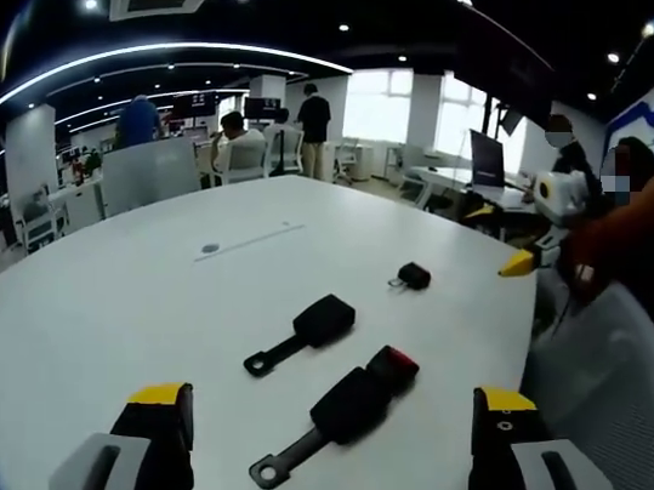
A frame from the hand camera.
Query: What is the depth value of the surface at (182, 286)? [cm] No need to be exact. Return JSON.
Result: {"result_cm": 39}
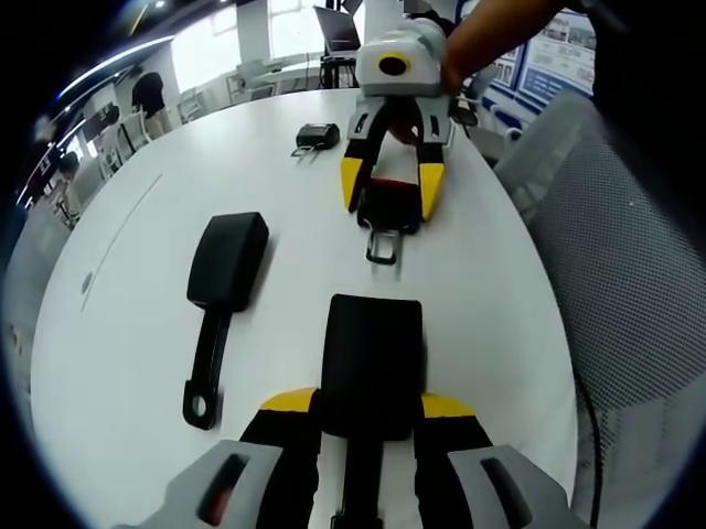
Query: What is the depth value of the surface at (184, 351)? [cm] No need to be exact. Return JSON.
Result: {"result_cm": 13}
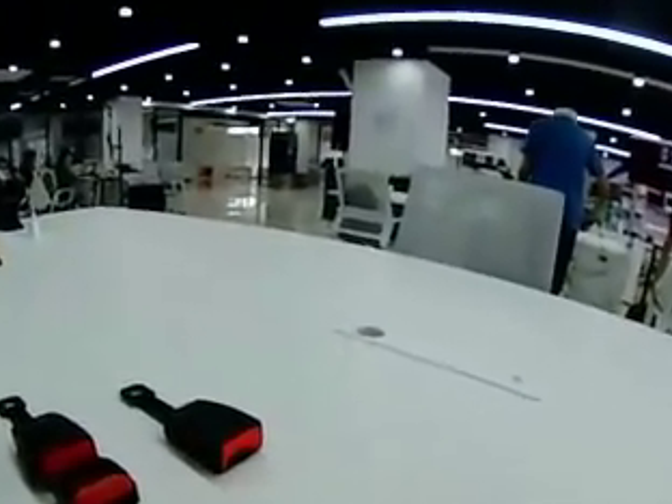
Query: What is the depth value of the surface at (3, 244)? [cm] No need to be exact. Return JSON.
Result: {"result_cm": 103}
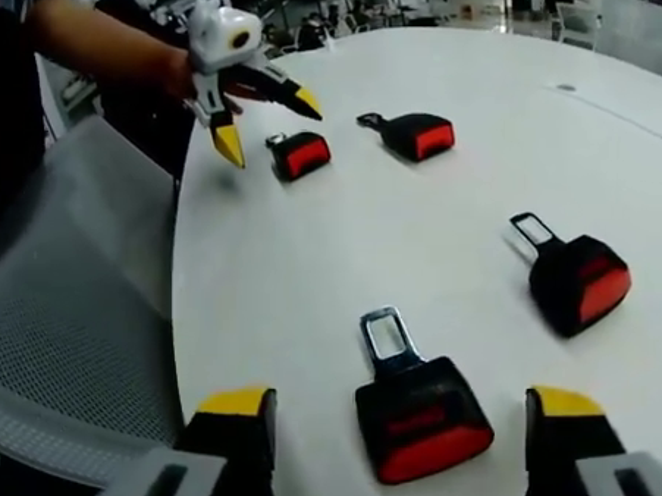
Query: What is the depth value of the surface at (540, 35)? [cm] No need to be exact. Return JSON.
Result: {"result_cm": 333}
